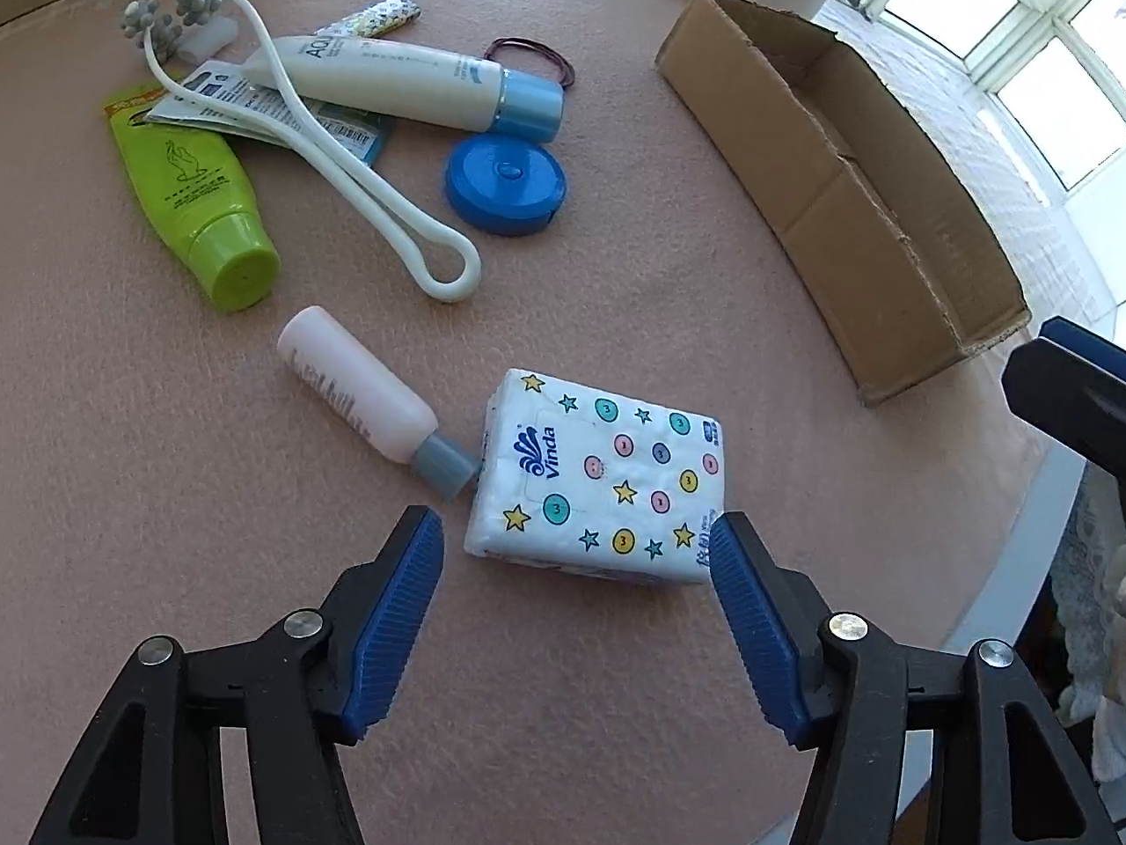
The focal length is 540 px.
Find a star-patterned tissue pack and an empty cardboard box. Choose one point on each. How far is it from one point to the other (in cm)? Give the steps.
Star-patterned tissue pack: pixel (601, 487), depth ≈ 14.7 cm
Empty cardboard box: pixel (838, 187), depth ≈ 22.6 cm
Offset in the image plane ≈ 16.8 cm
Depth offset = 22.6 - 14.7 = 7.9 cm
Total distance = √(offset in the image plane² + depth offset²) = √(16.8² + 7.9²) = 18.6 cm
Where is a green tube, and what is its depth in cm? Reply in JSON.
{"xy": [192, 187], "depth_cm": 15.1}
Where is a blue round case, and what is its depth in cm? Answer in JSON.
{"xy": [506, 183], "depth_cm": 20.5}
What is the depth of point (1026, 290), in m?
0.458
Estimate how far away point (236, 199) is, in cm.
15.1
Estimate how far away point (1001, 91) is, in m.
1.063
